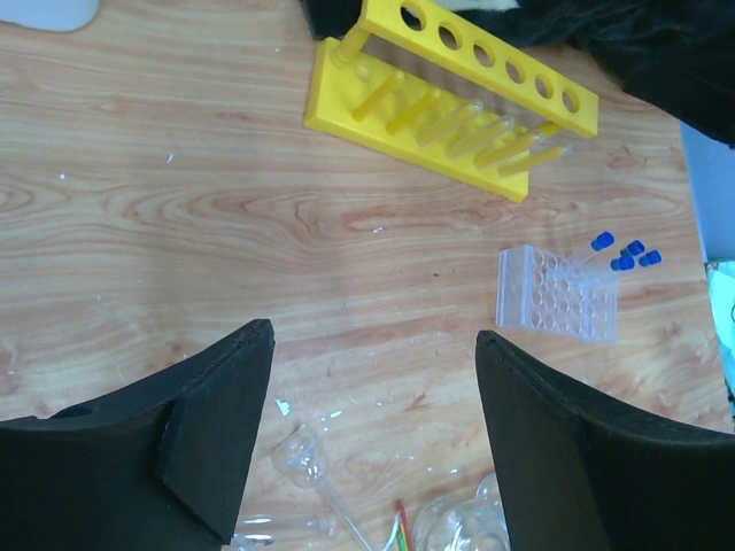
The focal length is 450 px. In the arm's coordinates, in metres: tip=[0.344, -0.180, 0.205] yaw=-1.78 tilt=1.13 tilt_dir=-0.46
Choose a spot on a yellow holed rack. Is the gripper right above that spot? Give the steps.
Yellow holed rack: pixel (365, 102)
Going straight down, the gripper lands at: (246, 350)
Gap right in the image: about 0.068 m
Gap up in the image: about 0.191 m
Image right, in the arm's axes = (cos(yaw), sin(yaw)) = (cos(-1.78), sin(-1.78)) = (-0.208, -0.978)
Image up, in the arm's axes = (-sin(yaw), cos(yaw)) = (0.978, -0.208)
Move = gap right * image right + gap up * image up = 0.068 * (-0.208, -0.978) + 0.191 * (0.978, -0.208) = (0.173, -0.106) m
New position = tip + move = (0.344, -0.180) + (0.173, -0.106) = (0.517, -0.286) m
Length of the move = sqrt(0.173^2 + (-0.106)^2) = 0.203 m
Lined up (within 0.02 m)? 0.203 >= 0.02, so no
